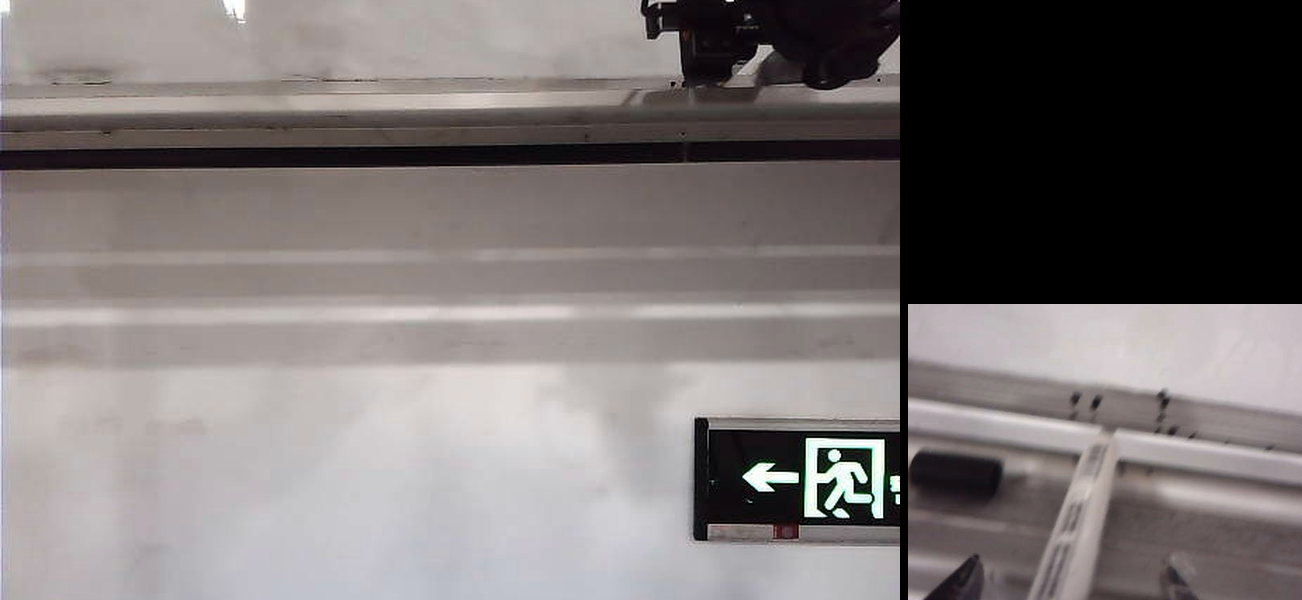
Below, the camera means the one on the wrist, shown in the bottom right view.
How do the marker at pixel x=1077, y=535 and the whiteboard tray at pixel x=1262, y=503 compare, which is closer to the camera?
Of the marker at pixel x=1077, y=535 and the whiteboard tray at pixel x=1262, y=503, nearest the camera position is the marker.

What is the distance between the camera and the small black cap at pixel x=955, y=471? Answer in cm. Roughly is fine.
The z-distance from the camera to the small black cap at pixel x=955, y=471 is 14cm.

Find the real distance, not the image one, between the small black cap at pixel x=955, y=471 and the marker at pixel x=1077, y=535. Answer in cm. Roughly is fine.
The distance separating the small black cap at pixel x=955, y=471 and the marker at pixel x=1077, y=535 is roughly 6cm.

